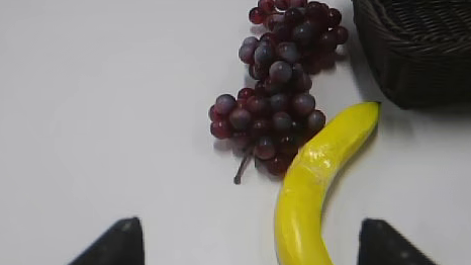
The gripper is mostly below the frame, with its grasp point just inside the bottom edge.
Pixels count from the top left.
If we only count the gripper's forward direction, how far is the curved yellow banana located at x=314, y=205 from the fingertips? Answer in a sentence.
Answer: The curved yellow banana located at x=314, y=205 lies ahead of the gripper tips, along the gripper axis, by 0.209 m.
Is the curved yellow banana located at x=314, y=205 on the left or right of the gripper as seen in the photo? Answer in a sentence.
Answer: To grasp the curved yellow banana located at x=314, y=205, the jaws have to slide right.
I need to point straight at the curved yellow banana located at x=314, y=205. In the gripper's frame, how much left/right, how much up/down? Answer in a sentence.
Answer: Aligning the claw with the curved yellow banana located at x=314, y=205 in the tool frame takes 0.049 m right and 0.107 m down.
